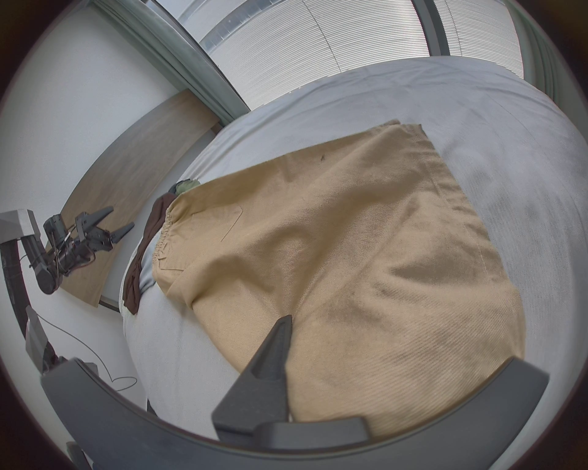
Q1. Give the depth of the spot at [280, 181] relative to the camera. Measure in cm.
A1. 23.5 cm

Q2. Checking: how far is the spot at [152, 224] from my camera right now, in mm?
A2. 421 mm

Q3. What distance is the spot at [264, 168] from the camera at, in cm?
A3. 24.3 cm

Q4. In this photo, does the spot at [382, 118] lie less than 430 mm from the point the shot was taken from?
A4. yes

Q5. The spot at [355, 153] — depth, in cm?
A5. 14.7 cm

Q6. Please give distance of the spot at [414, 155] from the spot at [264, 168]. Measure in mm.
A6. 210 mm

